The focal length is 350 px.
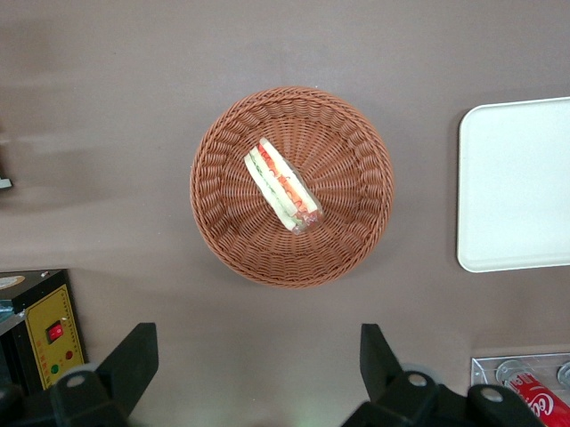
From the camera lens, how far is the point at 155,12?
49.7cm

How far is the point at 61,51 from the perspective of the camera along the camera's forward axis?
511 millimetres

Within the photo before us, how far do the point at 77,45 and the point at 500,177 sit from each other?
67.5 centimetres

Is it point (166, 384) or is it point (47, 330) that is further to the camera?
point (166, 384)

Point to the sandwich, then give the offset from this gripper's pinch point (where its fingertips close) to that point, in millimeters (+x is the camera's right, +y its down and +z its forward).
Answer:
(282, 185), offset (6, -95, 290)

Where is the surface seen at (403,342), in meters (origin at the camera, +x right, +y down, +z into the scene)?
(0.205, 0.221, 0.609)

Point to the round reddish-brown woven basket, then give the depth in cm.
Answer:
(356,239), 53.0 cm

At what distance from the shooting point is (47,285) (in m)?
0.54

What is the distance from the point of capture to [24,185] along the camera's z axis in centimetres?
55.9

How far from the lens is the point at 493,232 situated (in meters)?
0.56

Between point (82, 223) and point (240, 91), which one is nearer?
point (240, 91)

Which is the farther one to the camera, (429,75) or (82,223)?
(82,223)

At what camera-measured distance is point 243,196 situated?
542 mm

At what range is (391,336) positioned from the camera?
607 millimetres

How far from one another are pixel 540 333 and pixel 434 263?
0.23 meters

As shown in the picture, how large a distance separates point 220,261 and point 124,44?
14.25 inches

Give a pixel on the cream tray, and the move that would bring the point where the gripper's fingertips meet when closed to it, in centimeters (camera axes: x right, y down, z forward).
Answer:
(516, 183), offset (37.1, -10.7, 37.5)

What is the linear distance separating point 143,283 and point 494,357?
0.63m

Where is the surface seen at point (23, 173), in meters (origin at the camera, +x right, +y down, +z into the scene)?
(-0.426, -0.073, 0.554)

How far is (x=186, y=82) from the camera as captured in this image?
0.52m
